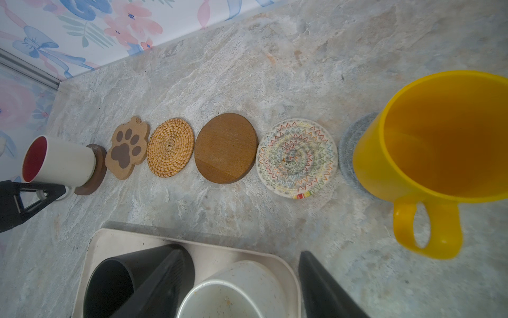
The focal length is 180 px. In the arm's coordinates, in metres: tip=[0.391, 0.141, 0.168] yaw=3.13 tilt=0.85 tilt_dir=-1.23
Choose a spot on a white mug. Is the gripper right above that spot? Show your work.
White mug: pixel (69, 160)
Spot straight below the gripper: (281, 237)
Error right in the picture ≈ -0.378 m
Error up in the picture ≈ 0.126 m
Picture right, in the arm's axes = (cos(yaw), sin(yaw)) = (cos(3.13), sin(3.13)) = (-1.000, 0.012)
Picture up, in the arm's axes = (-sin(yaw), cos(yaw)) = (-0.012, -1.000)
Move = error right · picture right + error up · picture up = -0.378 · (-1.000, 0.012) + 0.126 · (-0.012, -1.000) = (0.376, -0.131) m
Target = tip + move = (0.391, 0.141) + (0.376, -0.131) = (0.767, 0.010) m
Distance to move = √(0.376² + (-0.131)²) = 0.398 m
Lined up (within 0.02 m)? 0.398 ≥ 0.02, so no
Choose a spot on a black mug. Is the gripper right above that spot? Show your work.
Black mug: pixel (110, 284)
Spot straight below the gripper: (281, 237)
Error right in the picture ≈ -0.192 m
Error up in the picture ≈ -0.046 m
Picture right, in the arm's axes = (cos(yaw), sin(yaw)) = (cos(3.13), sin(3.13)) = (-1.000, 0.012)
Picture up, in the arm's axes = (-sin(yaw), cos(yaw)) = (-0.012, -1.000)
Move = error right · picture right + error up · picture up = -0.192 · (-1.000, 0.012) + (-0.046) · (-0.012, -1.000) = (0.193, 0.044) m
Target = tip + move = (0.391, 0.141) + (0.193, 0.044) = (0.584, 0.185) m
Distance to move = √(0.193² + 0.044²) = 0.198 m
Lined up (within 0.02 m)? 0.198 ≥ 0.02, so no
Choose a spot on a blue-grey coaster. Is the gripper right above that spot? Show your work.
Blue-grey coaster: pixel (347, 149)
Spot straight below the gripper: (281, 237)
Error right in the picture ≈ 0.091 m
Error up in the picture ≈ 0.098 m
Picture right, in the arm's axes = (cos(yaw), sin(yaw)) = (cos(3.13), sin(3.13)) = (-1.000, 0.012)
Picture up, in the arm's axes = (-sin(yaw), cos(yaw)) = (-0.012, -1.000)
Move = error right · picture right + error up · picture up = 0.091 · (-1.000, 0.012) + 0.098 · (-0.012, -1.000) = (-0.092, -0.097) m
Target = tip + move = (0.391, 0.141) + (-0.092, -0.097) = (0.299, 0.044) m
Distance to move = √((-0.092)² + (-0.097)²) = 0.134 m
Lined up (within 0.02 m)? 0.134 ≥ 0.02, so no
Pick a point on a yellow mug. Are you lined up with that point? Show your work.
Yellow mug: pixel (439, 138)
Spot straight below the gripper: (281, 237)
Error right in the picture ≈ 0.165 m
Error up in the picture ≈ 0.089 m
Picture right, in the arm's axes = (cos(yaw), sin(yaw)) = (cos(3.13), sin(3.13)) = (-1.000, 0.012)
Picture up, in the arm's axes = (-sin(yaw), cos(yaw)) = (-0.012, -1.000)
Move = error right · picture right + error up · picture up = 0.165 · (-1.000, 0.012) + 0.089 · (-0.012, -1.000) = (-0.166, -0.087) m
Target = tip + move = (0.391, 0.141) + (-0.166, -0.087) = (0.225, 0.054) m
Distance to move = √((-0.166)² + (-0.087)²) = 0.187 m
Lined up (within 0.02 m)? 0.187 ≥ 0.02, so no
